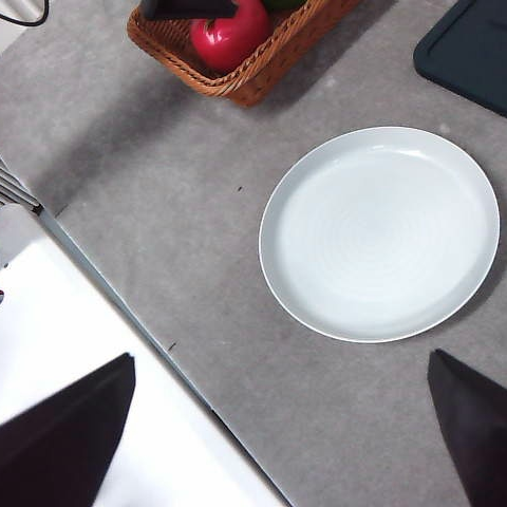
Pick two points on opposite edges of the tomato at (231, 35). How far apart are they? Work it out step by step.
Real span ≈ 7.8 cm
Edge pixels: (198, 52), (267, 19)
Apparent span = √((267 − 198)² + (52 − 19)²) = 76 px
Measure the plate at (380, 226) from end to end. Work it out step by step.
Real span ≈ 18.5 cm
Edge pixels: (260, 234), (499, 234)
Apparent span = 499 − 260 = 239 px
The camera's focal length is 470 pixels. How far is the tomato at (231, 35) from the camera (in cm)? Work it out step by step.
Distance from the camera = focal length × real span ÷ apparent span = 470 × 7.8 ÷ 76 = 48.2 cm
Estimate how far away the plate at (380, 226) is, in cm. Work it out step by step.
Distance from the camera = focal length × real span ÷ apparent span = 470 × 18.5 ÷ 239 = 36.4 cm
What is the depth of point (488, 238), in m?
0.346
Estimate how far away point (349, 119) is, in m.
0.443
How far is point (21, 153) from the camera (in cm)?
59.1
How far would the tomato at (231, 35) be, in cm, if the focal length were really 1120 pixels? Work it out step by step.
Distance from the camera = focal length × real span ÷ apparent span = 1120 × 7.8 ÷ 76 = 114.9 cm
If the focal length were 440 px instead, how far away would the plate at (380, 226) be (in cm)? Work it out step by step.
Distance from the camera = focal length × real span ÷ apparent span = 440 × 18.5 ÷ 239 = 34.1 cm
